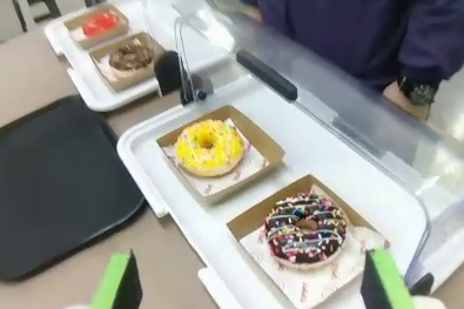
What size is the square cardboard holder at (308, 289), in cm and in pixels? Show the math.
True size ≈ 12.4 cm
Edges: (267, 275), (345, 202)
Apparent size = √((345 - 267)² + (275 - 202)²) = 107 px
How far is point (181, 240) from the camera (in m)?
0.508
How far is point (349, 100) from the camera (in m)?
0.411
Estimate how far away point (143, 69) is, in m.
0.764
